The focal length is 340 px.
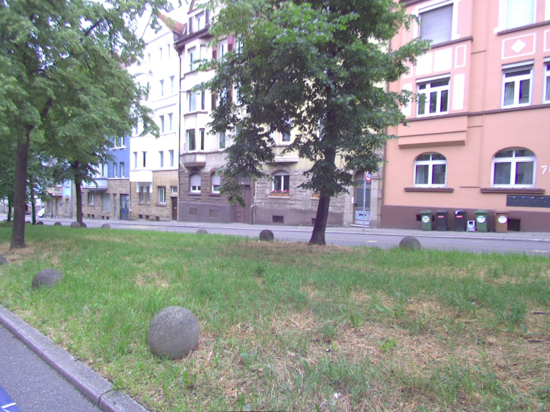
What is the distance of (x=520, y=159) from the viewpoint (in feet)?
58.9

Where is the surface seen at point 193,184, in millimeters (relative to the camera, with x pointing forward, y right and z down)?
(27734, -6730, -1737)

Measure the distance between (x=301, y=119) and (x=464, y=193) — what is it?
454 inches

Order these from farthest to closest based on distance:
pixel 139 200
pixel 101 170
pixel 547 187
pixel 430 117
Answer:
pixel 101 170 → pixel 139 200 → pixel 430 117 → pixel 547 187

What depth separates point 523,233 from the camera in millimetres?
12552

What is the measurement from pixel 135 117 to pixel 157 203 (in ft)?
66.5

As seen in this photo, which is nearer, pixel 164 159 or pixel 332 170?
pixel 332 170

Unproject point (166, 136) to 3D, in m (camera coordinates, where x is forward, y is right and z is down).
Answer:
(29.56, -9.58, -5.98)

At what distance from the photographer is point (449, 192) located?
52.9 feet

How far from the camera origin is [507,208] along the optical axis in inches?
578

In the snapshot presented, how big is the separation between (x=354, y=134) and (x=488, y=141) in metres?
11.0

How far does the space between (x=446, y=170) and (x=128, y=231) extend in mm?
13857

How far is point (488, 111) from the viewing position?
1517 cm

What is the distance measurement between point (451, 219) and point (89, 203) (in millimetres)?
37991

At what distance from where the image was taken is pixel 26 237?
27.9 feet

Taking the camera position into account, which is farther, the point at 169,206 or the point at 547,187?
the point at 169,206

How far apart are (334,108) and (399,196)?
449 inches

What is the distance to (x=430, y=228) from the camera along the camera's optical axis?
15.0 metres

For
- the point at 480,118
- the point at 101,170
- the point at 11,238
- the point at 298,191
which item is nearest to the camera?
the point at 11,238

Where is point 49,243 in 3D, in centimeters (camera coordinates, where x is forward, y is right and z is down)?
(706, -485, 79)

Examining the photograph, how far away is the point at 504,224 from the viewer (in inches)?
597

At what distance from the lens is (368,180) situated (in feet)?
60.1

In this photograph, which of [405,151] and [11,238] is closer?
[11,238]
